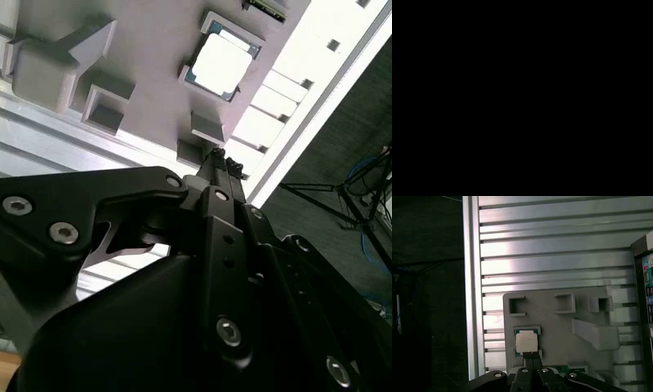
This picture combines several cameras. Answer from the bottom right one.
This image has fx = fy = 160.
camera-nearest of the grey holder at pixel (563, 327) and the spot at (403, 301):
the grey holder at pixel (563, 327)
the spot at (403, 301) → the spot at (530, 319) length:
106.6cm
distance from camera to the spot at (440, 260):
111.9cm
front-most of the spot at (465, 379), the spot at (530, 319):
the spot at (530, 319)
